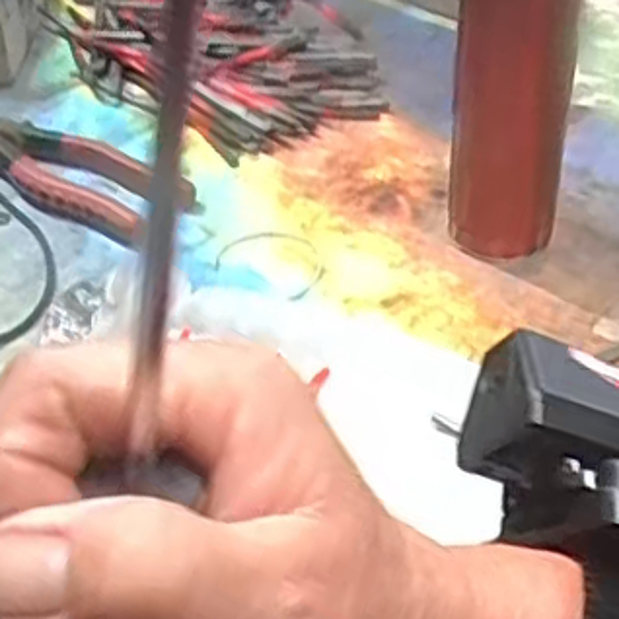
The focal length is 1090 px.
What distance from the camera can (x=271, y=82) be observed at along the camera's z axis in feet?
2.396

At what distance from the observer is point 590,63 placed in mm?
775

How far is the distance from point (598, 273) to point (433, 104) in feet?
0.762

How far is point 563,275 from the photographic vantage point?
581 millimetres

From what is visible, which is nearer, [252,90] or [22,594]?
[22,594]

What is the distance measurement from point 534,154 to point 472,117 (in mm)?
39

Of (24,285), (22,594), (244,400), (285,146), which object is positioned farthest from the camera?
(285,146)

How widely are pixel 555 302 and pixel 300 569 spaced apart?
402 millimetres

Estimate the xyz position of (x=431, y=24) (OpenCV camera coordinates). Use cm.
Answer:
(9.4, -22.1, 83.6)

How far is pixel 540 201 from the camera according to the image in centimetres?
58.1

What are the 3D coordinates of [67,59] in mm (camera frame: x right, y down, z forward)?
(-174, -180, 789)

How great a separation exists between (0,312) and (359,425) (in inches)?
8.12

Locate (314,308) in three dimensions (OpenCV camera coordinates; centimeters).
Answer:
(0.3, -0.1, 56.1)

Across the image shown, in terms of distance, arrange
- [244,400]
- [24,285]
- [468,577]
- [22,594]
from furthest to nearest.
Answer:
[24,285], [468,577], [244,400], [22,594]

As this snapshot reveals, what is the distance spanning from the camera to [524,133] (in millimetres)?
559

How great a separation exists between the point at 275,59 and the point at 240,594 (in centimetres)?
61.3

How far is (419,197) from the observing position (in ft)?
2.112

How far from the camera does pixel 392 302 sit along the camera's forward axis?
56.4 cm

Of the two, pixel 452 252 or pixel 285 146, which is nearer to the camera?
pixel 452 252

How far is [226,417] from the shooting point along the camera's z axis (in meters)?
0.190

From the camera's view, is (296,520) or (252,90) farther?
(252,90)

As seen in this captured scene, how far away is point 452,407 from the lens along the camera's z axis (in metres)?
0.498
